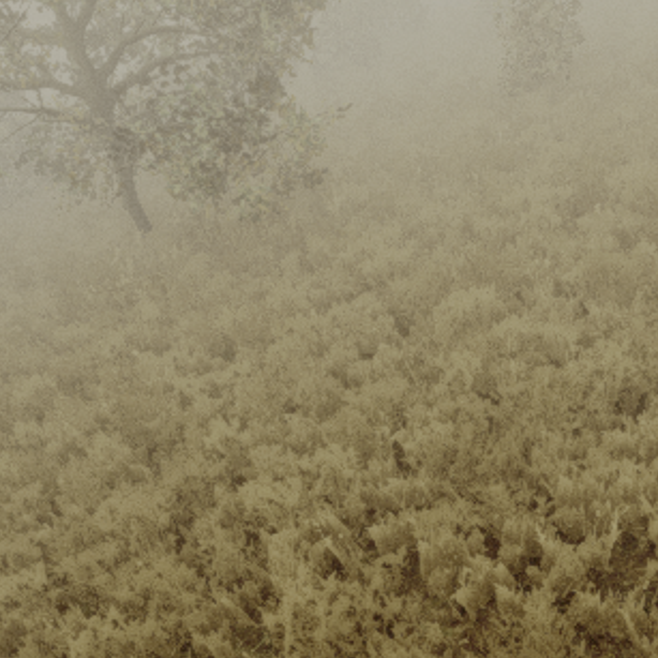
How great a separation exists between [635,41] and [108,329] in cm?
1316

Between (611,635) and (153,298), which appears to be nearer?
(611,635)

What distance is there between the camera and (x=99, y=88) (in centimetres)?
1322

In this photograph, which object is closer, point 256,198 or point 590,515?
point 590,515

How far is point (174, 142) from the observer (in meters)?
11.5

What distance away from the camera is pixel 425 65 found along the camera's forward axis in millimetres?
20927

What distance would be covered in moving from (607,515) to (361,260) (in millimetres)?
5772

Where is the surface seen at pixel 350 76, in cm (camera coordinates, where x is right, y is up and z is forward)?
(72, 798, 2460)

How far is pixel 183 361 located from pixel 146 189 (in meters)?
11.0

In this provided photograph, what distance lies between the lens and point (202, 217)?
44.7 ft

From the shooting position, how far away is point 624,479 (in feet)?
14.9

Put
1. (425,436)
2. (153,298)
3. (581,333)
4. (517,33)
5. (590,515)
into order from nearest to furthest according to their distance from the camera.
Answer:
1. (590,515)
2. (425,436)
3. (581,333)
4. (153,298)
5. (517,33)

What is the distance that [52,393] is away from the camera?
891 centimetres

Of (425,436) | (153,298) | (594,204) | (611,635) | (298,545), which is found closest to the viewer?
(611,635)

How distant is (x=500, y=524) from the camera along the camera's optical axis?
4.67 m

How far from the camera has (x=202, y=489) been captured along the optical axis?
608cm

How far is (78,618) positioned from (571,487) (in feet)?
12.6

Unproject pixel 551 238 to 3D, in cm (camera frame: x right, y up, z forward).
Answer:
(261, 98, 837)

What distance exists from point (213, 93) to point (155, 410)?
7237 millimetres

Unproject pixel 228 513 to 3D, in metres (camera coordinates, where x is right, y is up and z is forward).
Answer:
(-0.88, -1.62, 5.79)

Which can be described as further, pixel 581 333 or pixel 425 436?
pixel 581 333

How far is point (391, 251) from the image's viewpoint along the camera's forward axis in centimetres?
876

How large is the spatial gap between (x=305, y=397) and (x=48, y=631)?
3244mm
